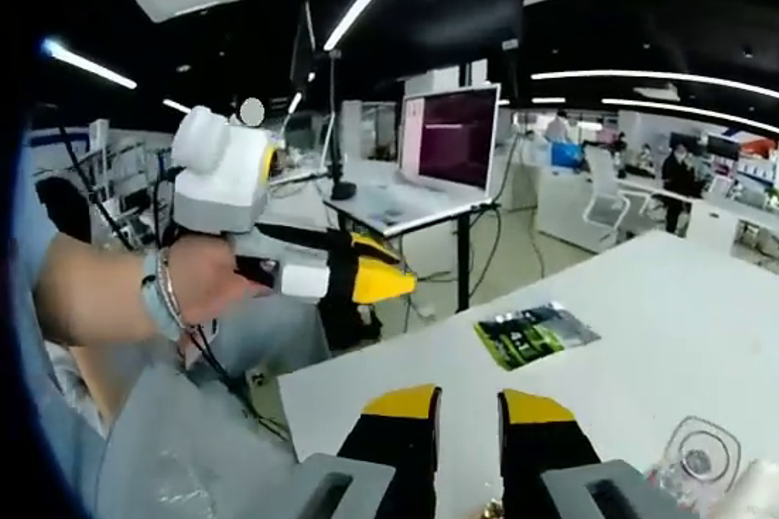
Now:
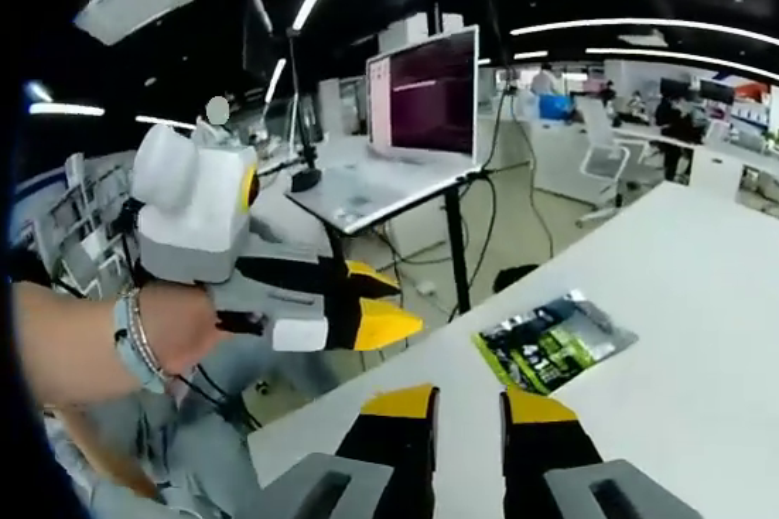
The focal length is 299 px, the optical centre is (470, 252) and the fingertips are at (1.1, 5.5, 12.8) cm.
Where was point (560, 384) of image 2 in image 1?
[534, 358]
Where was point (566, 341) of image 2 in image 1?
[544, 333]
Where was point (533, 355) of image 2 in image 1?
[518, 340]
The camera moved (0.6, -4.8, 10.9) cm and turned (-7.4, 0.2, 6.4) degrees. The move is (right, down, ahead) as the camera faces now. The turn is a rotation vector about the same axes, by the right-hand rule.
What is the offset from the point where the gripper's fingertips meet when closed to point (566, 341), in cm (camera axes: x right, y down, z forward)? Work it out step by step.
Match in image 1: (544, 333)
Lens distortion: small
Corrected for the turn = (544, 333) rotated by (7.4, -0.2, -6.4) degrees = (547, 284)
Shift in y = 284 - 341 = -57 px
Pixels from centre = 284 - 252 = 32 px
Depth = (focal length * move down - pixels from centre * move ahead) / shift = (299 * (-4.8) - 32 * 10.9) / (-57) = (-1435.2 - 348.8) / (-57) = -1784 / (-57) = 31.3 cm
Right of the camera ≈ 10.8 cm
Down from the camera ≈ 10.0 cm
From the fingertips = (right, down, depth) - fingertips = (10.8, 10.0, 31.3) - (1.1, 5.5, 12.8) = (9.7, 4.5, 18.5) cm
Would the fingertips close on that exact spot? no
